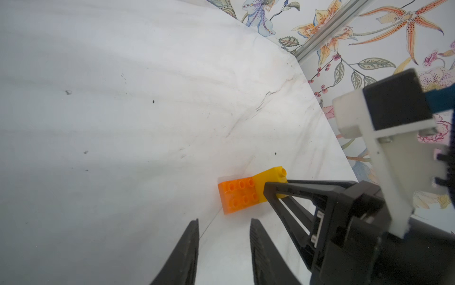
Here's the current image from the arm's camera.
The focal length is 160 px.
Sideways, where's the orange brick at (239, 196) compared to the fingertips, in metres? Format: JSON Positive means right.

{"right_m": 0.015}

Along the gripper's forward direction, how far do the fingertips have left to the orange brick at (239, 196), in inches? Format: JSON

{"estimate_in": 2.7}

